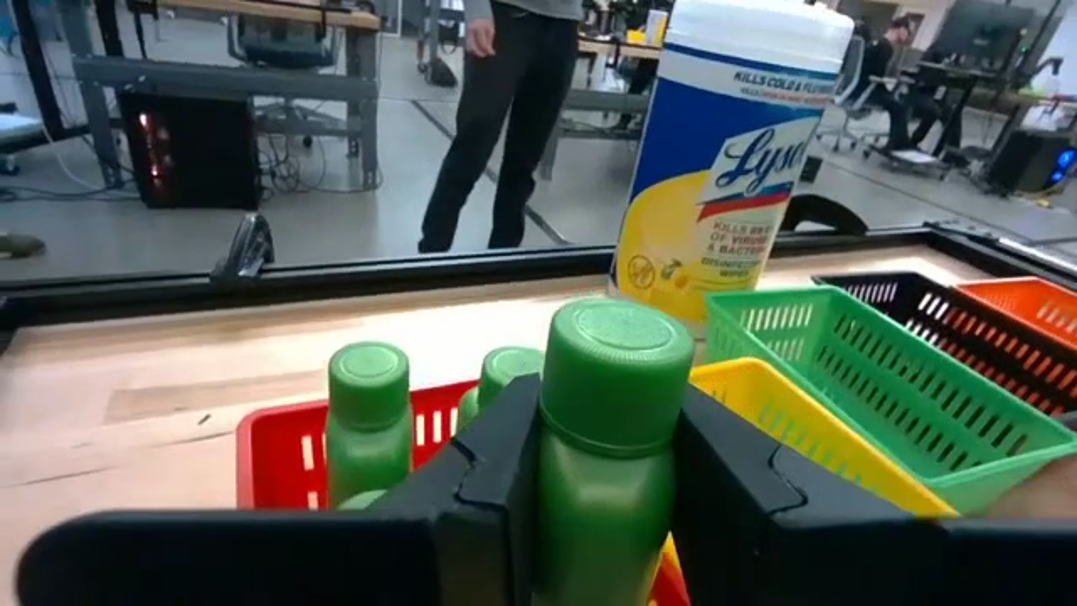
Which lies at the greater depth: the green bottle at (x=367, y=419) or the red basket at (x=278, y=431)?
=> The red basket.
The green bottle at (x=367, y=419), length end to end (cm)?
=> ~4 cm.
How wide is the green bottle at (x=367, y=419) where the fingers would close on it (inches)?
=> ~1 in.
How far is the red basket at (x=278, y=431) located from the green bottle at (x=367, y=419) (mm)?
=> ~67 mm.
